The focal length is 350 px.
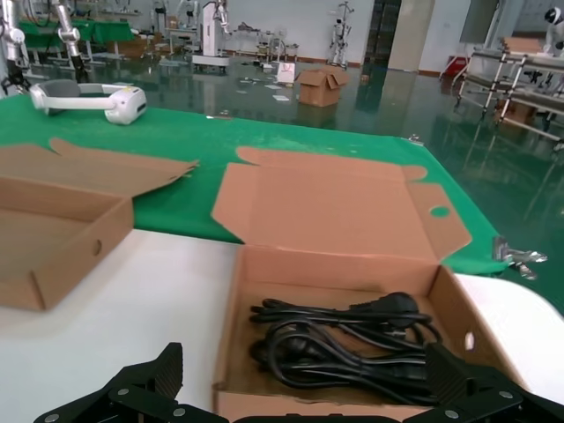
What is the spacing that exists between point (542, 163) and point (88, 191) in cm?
398.9

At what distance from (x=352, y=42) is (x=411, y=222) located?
614.0cm

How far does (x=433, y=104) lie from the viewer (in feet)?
14.631

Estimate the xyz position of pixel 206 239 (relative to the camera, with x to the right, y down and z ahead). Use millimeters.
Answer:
(-110, 38, 495)

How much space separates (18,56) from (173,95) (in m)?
2.070

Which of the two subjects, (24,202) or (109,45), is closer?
(24,202)

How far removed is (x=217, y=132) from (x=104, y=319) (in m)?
0.595

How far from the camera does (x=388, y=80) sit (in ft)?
17.563

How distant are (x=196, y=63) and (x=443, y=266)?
5.697m

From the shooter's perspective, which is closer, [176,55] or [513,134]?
[513,134]

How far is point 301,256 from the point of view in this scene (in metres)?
0.404

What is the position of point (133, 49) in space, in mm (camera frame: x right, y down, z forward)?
(-2568, -2794, 5854)

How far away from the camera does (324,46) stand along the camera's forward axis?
5.886 m

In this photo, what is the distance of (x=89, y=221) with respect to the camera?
495 millimetres

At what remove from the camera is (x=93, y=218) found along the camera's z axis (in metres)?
0.491

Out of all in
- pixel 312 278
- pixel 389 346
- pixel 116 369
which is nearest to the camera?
pixel 116 369

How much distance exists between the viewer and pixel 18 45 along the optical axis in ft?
6.512

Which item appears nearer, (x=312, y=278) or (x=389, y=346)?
(x=389, y=346)

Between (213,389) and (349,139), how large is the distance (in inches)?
29.77

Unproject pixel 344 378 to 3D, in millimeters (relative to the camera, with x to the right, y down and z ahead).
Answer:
(53, 144, 298)

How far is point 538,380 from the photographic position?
33.7 cm

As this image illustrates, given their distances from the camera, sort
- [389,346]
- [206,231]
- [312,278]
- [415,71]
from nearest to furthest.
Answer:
[389,346] → [312,278] → [206,231] → [415,71]

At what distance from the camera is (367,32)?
224.16 inches
